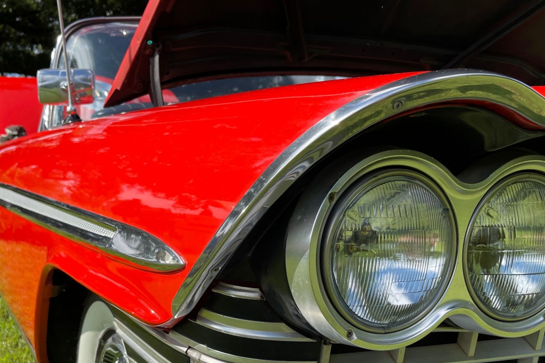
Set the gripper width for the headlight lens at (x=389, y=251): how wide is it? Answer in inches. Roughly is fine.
Best guess: 6 inches.
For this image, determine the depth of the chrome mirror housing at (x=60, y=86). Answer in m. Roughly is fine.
I'd estimate 1.31 meters.
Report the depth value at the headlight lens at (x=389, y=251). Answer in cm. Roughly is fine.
Maybe 70 centimeters.
